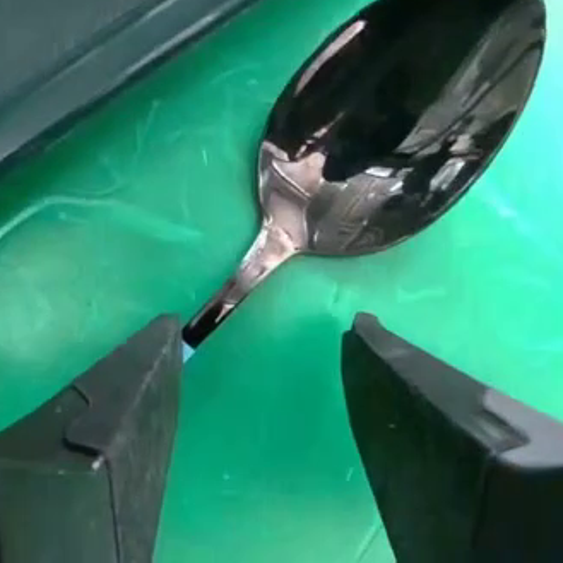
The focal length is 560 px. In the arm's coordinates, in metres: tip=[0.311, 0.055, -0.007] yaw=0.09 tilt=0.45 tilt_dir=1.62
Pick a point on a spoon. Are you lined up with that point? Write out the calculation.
Spoon: at (394, 110)
Going straight down, the gripper lands at: (270, 344)
Gap right in the picture ≈ 0.022 m
Gap up in the picture ≈ 0.045 m
Picture right, in the arm's axes = (cos(yaw), sin(yaw)) = (cos(0.09), sin(0.09)) = (0.996, 0.090)
Picture up, in the arm's axes = (-sin(yaw), cos(yaw)) = (-0.090, 0.996)
Move = gap right × picture right + gap up × picture up = 0.022 × (0.996, 0.090) + 0.045 × (-0.090, 0.996) = (0.018, 0.047) m
Goal = tip + move = (0.311, 0.055) + (0.018, 0.047) = (0.329, 0.102) m
Length of the move = √(0.018² + 0.047²) = 0.050 m
Lined up (within 0.02 m)? 0.050 ≥ 0.02, so no
